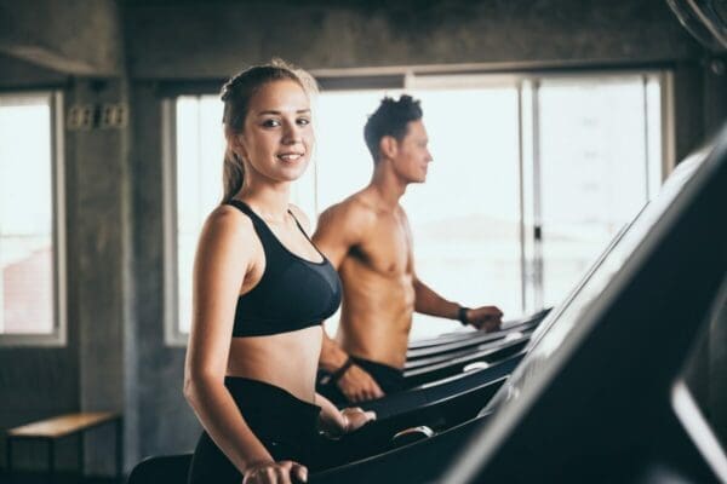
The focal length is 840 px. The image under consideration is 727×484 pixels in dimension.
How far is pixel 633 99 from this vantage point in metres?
5.11

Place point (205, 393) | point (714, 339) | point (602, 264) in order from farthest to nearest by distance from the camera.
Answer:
point (714, 339) → point (205, 393) → point (602, 264)

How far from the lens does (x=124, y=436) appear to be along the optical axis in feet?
17.3

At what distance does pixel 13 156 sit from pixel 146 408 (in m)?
1.88

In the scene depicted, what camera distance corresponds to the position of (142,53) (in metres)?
5.28

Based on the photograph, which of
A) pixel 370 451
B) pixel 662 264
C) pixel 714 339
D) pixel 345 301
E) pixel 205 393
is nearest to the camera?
pixel 662 264

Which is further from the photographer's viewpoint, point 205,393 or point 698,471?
point 205,393

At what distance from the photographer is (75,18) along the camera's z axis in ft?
15.3

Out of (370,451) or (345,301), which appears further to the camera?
(345,301)

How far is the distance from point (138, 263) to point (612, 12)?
10.7 ft

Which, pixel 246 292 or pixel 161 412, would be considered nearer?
pixel 246 292

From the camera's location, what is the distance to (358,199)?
2.72 metres

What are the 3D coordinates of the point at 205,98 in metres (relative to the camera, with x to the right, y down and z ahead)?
(-1.02, -0.93, 5.45)

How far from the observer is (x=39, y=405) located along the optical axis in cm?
548

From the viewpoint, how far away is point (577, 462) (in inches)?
13.8

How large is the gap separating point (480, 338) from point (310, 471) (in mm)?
1613

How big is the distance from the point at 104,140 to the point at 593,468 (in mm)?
5265

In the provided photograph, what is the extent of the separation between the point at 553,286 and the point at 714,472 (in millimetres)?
5012

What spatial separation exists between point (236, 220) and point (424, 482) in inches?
24.0

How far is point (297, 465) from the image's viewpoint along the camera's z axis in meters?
0.93

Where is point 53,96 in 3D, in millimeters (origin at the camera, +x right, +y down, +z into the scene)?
(-2006, -946, 5469)

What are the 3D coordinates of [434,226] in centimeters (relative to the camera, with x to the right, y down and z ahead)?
(45, -10, 540)

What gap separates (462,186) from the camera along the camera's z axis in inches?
209
